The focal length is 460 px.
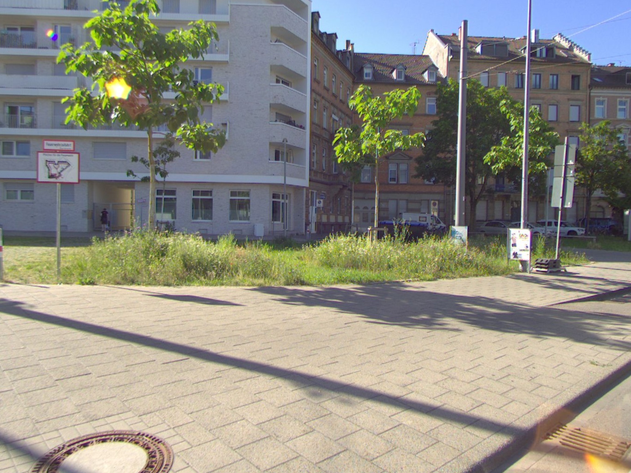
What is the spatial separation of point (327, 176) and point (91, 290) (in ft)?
116

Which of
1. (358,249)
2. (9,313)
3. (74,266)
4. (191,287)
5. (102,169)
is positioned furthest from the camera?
(102,169)

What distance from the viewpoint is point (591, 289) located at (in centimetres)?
1080

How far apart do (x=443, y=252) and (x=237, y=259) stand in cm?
601

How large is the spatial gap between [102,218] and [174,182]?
19.6 ft

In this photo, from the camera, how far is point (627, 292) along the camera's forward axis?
11.3 m

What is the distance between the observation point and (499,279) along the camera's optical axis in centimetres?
1134

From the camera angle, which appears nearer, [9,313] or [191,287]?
[9,313]

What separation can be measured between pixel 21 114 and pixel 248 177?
16686 mm

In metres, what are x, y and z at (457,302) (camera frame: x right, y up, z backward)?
(2.43, -1.09, -8.09)

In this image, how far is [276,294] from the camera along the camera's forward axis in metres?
7.94

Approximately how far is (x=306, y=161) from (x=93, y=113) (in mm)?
27694

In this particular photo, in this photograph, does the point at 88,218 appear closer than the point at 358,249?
No

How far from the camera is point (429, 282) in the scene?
10.2 metres

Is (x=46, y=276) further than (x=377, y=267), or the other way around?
(x=377, y=267)

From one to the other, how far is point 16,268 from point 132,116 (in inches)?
163

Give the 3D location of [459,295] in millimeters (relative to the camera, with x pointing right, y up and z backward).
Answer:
(2724, -1071, -8931)

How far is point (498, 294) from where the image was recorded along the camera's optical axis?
928 centimetres

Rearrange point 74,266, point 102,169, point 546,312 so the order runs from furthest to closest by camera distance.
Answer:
point 102,169, point 74,266, point 546,312

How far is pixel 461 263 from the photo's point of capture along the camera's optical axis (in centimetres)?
1302

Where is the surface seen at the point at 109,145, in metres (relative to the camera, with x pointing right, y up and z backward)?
(-15.14, 6.47, -32.96)

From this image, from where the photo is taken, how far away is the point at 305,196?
37.4 meters

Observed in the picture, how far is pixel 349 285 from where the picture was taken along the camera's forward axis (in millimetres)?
9243
